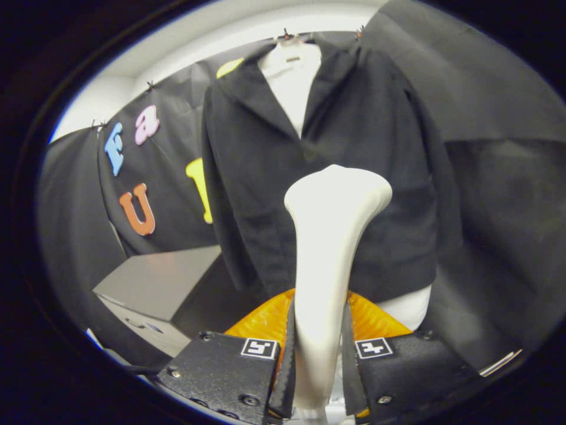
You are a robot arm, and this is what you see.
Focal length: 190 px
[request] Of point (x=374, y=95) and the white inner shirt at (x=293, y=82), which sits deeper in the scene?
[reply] white inner shirt at (x=293, y=82)
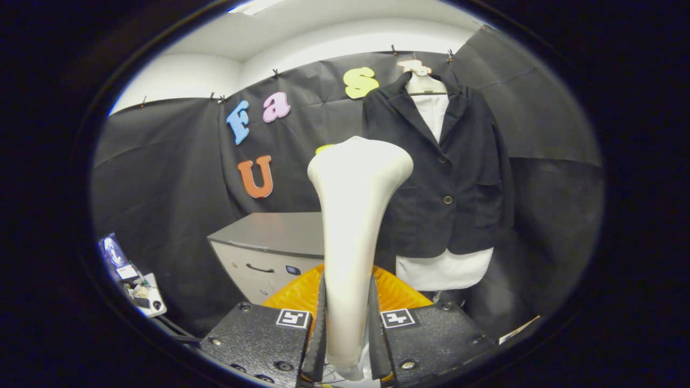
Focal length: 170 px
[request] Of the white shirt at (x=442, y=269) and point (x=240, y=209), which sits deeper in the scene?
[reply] point (x=240, y=209)
